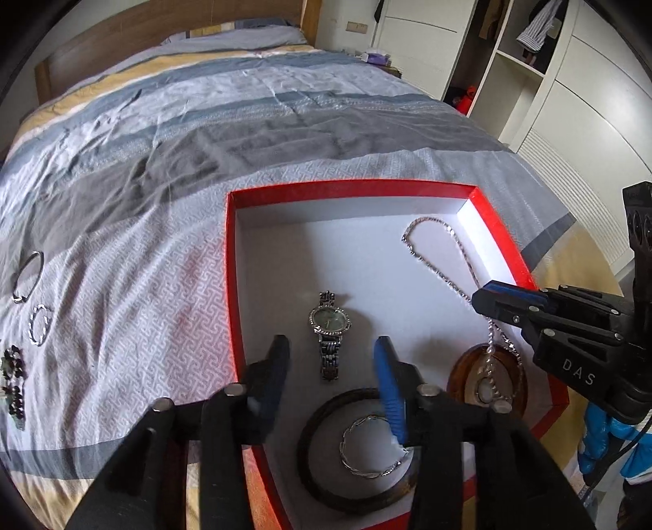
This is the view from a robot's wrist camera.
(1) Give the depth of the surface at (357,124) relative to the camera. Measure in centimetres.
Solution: 31.0
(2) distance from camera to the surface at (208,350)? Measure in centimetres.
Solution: 13.0
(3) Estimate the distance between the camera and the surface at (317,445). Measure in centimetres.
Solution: 11.5
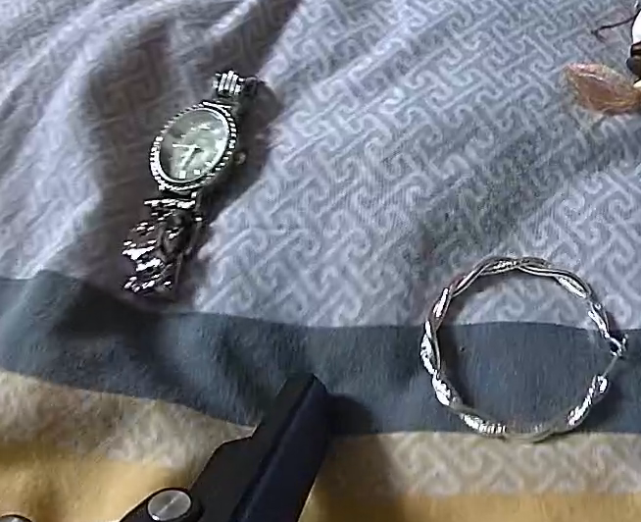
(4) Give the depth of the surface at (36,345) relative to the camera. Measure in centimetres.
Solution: 12.5
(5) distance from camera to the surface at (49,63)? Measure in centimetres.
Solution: 16.2
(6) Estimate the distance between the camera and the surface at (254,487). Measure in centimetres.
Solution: 8.6
